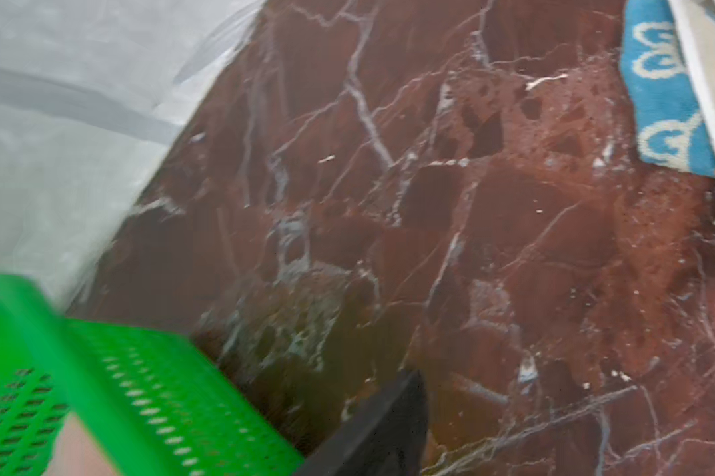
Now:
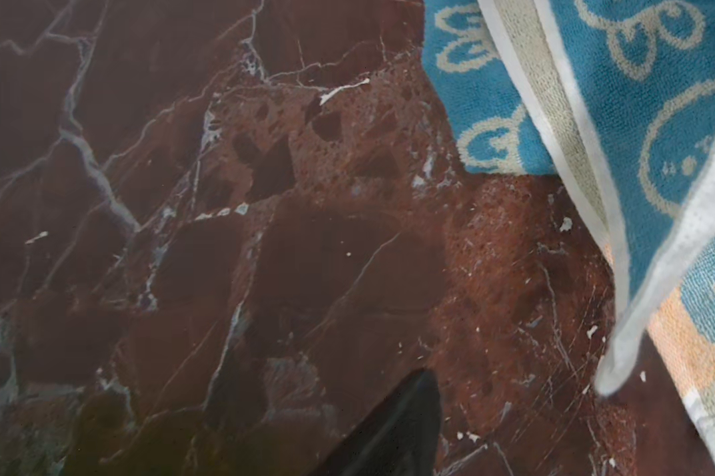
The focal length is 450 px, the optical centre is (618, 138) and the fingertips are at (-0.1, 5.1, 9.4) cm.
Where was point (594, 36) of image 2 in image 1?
out of view
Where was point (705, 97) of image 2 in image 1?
out of view
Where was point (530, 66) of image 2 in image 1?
[713, 84]
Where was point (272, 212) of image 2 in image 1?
[485, 168]
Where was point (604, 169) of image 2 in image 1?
out of view
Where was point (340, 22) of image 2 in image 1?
[548, 25]
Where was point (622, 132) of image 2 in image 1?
out of view
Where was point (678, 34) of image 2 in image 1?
out of view
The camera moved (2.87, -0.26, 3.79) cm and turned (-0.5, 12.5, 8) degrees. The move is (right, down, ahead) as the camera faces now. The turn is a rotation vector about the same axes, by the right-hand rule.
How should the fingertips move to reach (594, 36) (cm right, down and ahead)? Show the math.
Match in image 1: out of view, so can't triangulate
Depth by eye: about 18.2 cm
Right of the camera: about -1.0 cm
Down from the camera: about -3.8 cm
Offset = (right, down, depth) - fingertips = (-1.0, -3.8, 18.2) - (-0.1, 5.1, 9.4) = (-0.9, -8.9, 8.8) cm
Between the fingers? no
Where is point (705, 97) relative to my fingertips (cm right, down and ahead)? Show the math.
Match in image 1: out of view, so can't triangulate
Depth by eye: about 16.8 cm
Right of the camera = (x - centre x) * depth / focal length = (705 - 618) * 16.8 / 450 = 3.2 cm
Down from the camera = (y - centre y) * depth / focal length = (97 - 138) * 16.8 / 450 = -1.5 cm
Offset = (right, down, depth) - fingertips = (3.2, -1.5, 16.8) - (-0.1, 5.1, 9.4) = (3.3, -6.6, 7.4) cm
Between the fingers? no
